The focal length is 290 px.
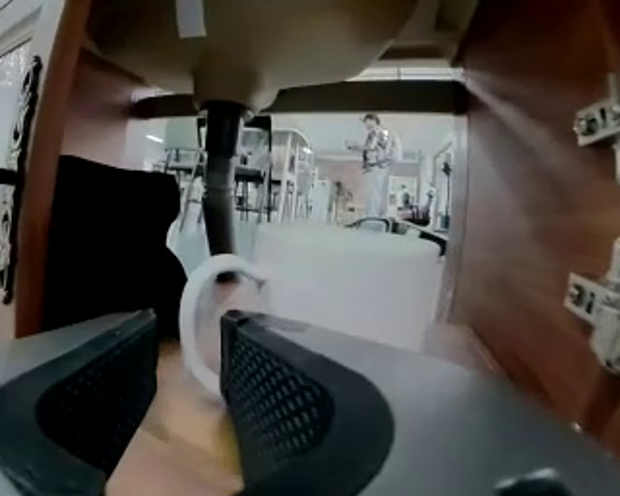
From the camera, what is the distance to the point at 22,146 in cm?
9.0

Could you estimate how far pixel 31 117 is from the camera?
0.295 feet

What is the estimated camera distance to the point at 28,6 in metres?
0.087

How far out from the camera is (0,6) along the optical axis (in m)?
0.092

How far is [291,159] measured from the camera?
215.7 centimetres
